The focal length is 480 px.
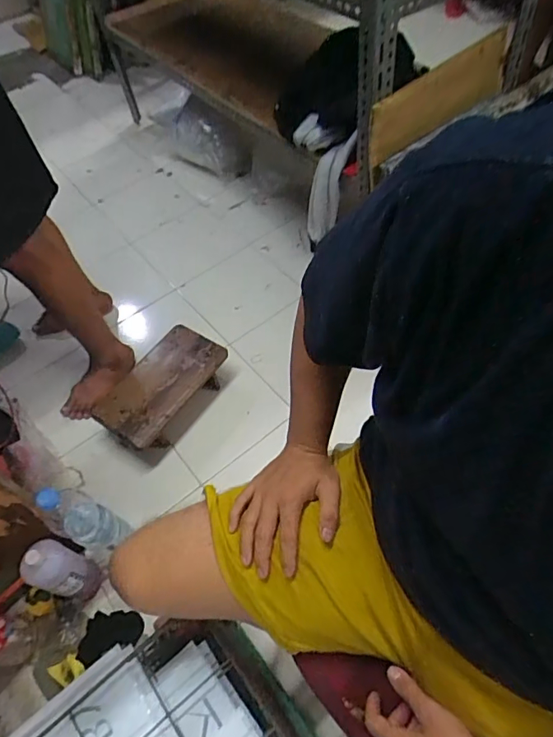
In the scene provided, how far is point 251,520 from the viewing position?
530 millimetres

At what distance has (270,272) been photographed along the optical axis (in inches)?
56.70

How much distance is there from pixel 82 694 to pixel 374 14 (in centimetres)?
117.4

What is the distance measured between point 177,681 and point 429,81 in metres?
1.167

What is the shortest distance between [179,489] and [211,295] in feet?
1.916

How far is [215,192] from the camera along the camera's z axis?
5.598 feet

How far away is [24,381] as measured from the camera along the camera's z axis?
1276 millimetres

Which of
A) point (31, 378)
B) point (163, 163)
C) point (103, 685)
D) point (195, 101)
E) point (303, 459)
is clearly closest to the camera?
point (303, 459)

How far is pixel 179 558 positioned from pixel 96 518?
47.4 cm

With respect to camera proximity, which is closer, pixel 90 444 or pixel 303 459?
pixel 303 459

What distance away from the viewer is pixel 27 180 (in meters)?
1.030

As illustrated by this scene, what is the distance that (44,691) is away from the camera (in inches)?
36.28

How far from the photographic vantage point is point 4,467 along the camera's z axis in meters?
1.008

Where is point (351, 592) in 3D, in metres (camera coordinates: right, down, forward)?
(0.077, 0.229, 0.493)

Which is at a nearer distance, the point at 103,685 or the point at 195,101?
the point at 103,685

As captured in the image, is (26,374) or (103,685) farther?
(26,374)

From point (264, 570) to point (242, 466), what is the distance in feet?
2.199

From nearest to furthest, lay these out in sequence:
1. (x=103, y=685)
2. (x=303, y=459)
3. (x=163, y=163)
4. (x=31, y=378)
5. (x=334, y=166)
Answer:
(x=303, y=459)
(x=103, y=685)
(x=334, y=166)
(x=31, y=378)
(x=163, y=163)

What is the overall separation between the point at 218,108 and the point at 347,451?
1.197 metres

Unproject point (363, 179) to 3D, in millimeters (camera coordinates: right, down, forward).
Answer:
(192, -417, 1066)

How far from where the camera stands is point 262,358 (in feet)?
4.271

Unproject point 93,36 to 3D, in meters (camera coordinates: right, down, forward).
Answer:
(-0.700, -1.270, 1.848)

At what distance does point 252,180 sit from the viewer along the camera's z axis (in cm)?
159.8
